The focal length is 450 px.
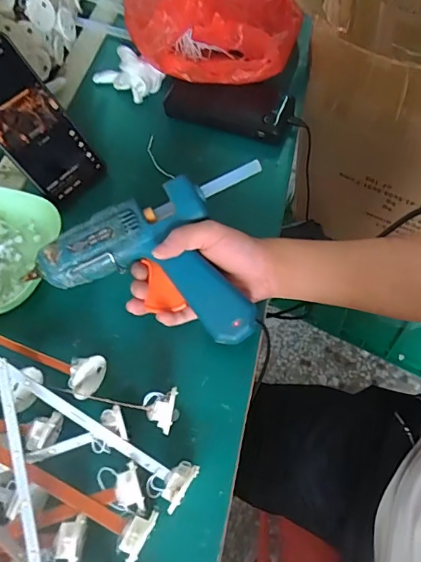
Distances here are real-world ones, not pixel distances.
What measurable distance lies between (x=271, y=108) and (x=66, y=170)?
25.5cm

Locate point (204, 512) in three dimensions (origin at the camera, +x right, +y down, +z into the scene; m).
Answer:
(-0.003, 0.191, 0.374)

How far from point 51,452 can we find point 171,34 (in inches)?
18.82

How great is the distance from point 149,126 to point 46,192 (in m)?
0.17

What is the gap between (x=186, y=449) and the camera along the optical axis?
399 mm

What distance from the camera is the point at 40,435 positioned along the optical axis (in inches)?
15.29

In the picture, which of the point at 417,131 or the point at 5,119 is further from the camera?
the point at 417,131

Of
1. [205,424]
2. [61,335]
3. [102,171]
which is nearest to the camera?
[205,424]

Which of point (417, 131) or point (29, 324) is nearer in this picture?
point (29, 324)

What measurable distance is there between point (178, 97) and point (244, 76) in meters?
0.09

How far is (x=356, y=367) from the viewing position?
1.15m

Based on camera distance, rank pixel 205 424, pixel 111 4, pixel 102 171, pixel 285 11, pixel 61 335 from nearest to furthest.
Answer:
1. pixel 205 424
2. pixel 61 335
3. pixel 102 171
4. pixel 285 11
5. pixel 111 4

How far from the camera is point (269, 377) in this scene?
1.17 metres

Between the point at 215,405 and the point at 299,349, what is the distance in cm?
82.1

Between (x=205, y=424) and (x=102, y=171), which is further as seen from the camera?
(x=102, y=171)

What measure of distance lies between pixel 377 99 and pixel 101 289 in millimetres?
435

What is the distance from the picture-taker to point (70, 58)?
0.70m

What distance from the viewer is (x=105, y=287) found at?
46.8 centimetres

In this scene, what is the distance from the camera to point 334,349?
1.17 meters

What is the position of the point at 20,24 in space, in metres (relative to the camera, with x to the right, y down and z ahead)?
(-0.230, -0.319, 0.598)

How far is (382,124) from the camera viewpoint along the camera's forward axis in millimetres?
600

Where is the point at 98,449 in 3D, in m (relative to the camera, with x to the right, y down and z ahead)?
(-0.088, 0.138, 0.385)

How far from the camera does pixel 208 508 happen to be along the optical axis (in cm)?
37.4
